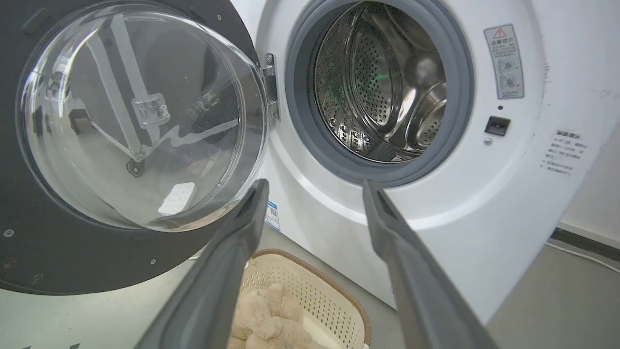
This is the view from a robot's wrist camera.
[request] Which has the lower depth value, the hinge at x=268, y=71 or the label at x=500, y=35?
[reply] the label
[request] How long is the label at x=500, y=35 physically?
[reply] 8.0 cm
